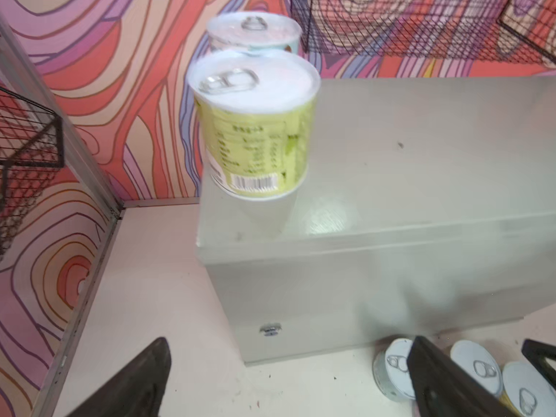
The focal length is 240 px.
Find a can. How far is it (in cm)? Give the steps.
Position in the image: (256, 91)
Edge pixels: (201, 125), (311, 124)
Apparent size = √((311 − 201)² + (125 − 124)²) = 110 px
Real size ≈ 6.3 cm
Distance = focal length × real size ÷ apparent size = 240 × 6.3 ÷ 110 = 13.7 cm
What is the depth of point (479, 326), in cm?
47.1
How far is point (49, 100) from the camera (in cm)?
43.3
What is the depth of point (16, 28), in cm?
37.2
